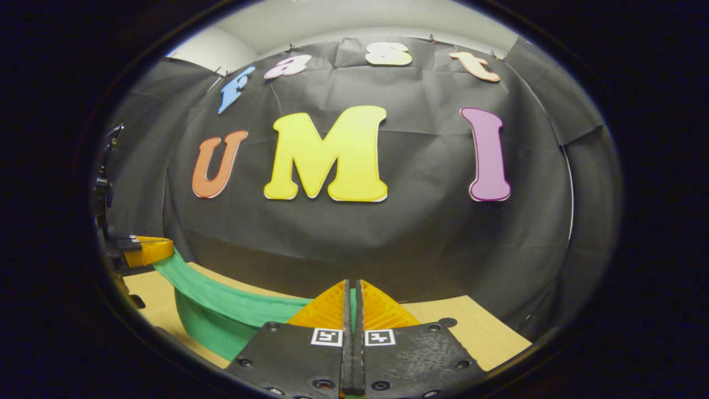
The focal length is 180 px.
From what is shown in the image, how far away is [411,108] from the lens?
1.446 feet

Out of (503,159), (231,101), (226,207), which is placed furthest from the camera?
(231,101)

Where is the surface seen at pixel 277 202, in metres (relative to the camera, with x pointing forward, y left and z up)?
(0.464, 0.220, 0.006)

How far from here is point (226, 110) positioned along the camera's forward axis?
0.559 m

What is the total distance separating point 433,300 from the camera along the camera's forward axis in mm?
446

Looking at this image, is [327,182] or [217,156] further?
[217,156]

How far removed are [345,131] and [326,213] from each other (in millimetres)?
262

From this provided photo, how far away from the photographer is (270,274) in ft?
1.519

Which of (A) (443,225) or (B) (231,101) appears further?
(B) (231,101)

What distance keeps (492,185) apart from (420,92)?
39.7cm

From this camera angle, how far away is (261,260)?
456 mm

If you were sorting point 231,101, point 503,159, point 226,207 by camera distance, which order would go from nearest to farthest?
point 503,159
point 226,207
point 231,101

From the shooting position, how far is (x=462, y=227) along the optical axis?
392 millimetres

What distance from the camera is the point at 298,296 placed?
47.3 cm

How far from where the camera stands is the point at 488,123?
0.352m

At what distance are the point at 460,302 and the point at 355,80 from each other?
3.084 feet

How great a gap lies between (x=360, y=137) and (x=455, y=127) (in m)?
0.276

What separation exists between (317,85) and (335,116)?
0.223 meters

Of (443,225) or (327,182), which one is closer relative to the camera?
(443,225)

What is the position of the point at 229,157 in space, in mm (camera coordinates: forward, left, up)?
(507, 466, 198)

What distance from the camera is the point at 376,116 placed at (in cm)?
45.3

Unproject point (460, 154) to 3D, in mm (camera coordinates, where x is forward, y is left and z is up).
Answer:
(386, -270, 146)

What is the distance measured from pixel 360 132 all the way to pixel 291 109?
11.26 inches
